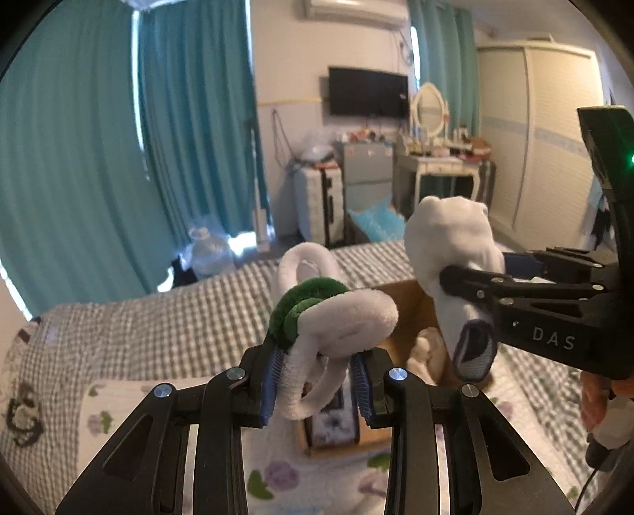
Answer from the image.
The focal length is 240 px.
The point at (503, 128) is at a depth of 1.590 m.
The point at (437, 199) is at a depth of 0.152 m.
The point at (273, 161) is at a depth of 1.825 m.
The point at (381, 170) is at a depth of 1.662 m.
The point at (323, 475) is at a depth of 0.220 m.
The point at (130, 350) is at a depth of 0.364 m.
